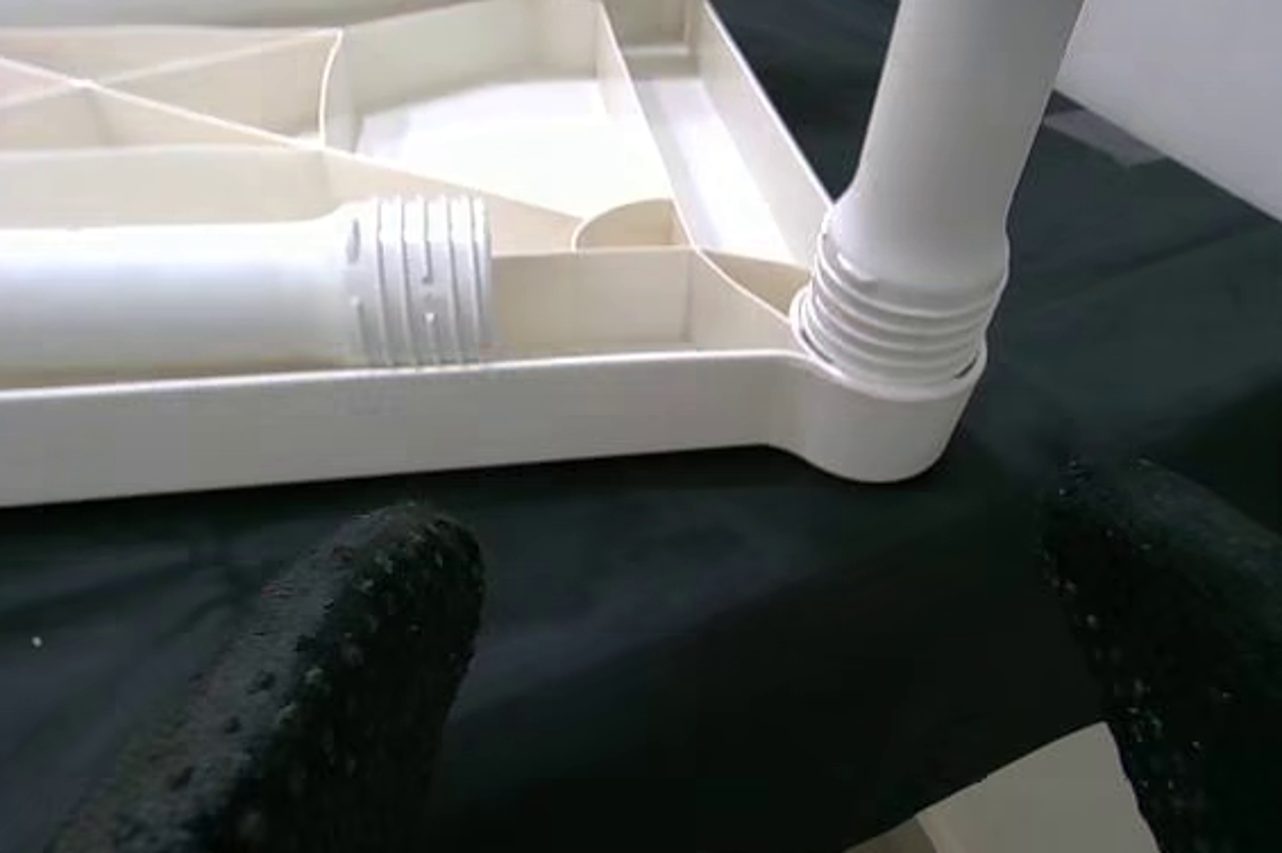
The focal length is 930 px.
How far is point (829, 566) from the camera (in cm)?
21.9
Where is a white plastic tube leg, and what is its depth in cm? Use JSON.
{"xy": [375, 282], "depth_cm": 20.0}
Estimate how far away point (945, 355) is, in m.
0.22
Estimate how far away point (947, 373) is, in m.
0.23
